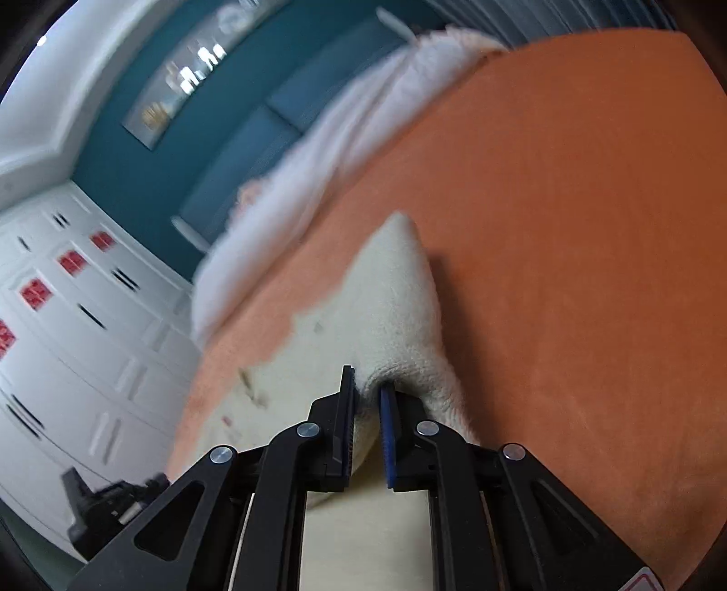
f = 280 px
Tell me: pixel (311,115) or the orange blanket at (568,272), which is nearer the camera?
The orange blanket at (568,272).

What is the distance between the orange blanket at (568,272) and pixel (405,205), measured point to point in cm?
28.5cm.

What's the distance to pixel (590,229) from the camera position in cm?
13.6cm.

Depth estimate for pixel (412,330), please. I need it in cm.
13.1cm.

Compare the depth of pixel (144,343) and pixel (405,205). Which is farther?
Pixel (144,343).

